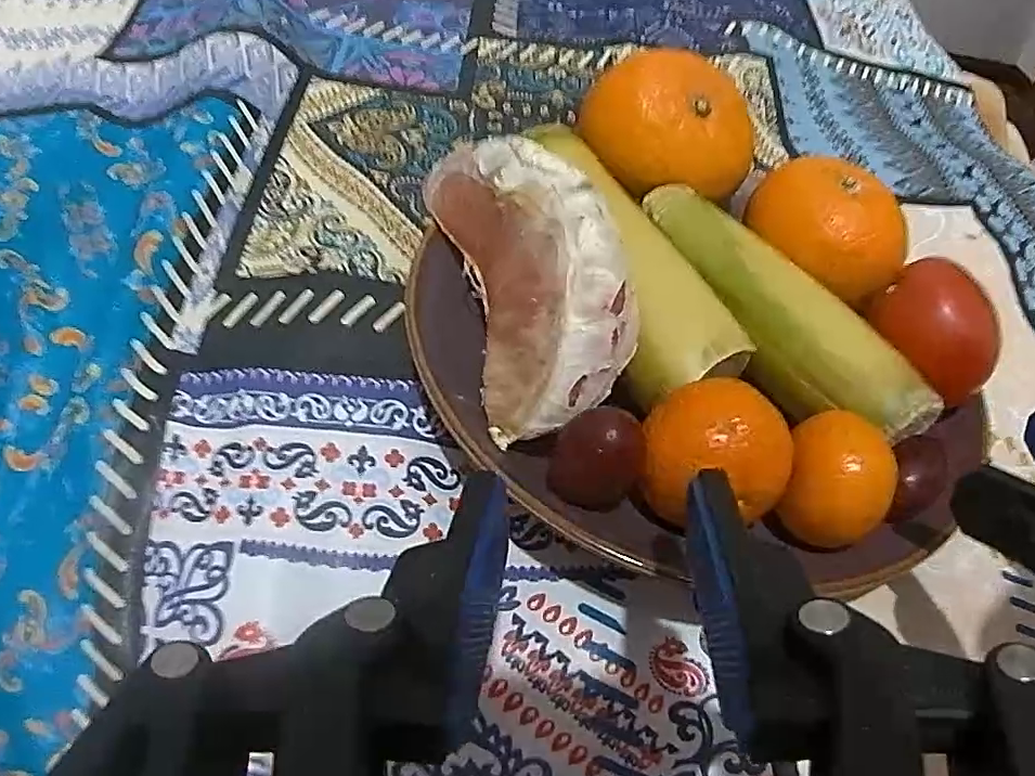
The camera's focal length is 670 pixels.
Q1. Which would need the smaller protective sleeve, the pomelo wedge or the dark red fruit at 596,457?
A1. the dark red fruit

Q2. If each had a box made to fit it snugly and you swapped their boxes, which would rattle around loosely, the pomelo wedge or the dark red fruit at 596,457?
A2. the dark red fruit

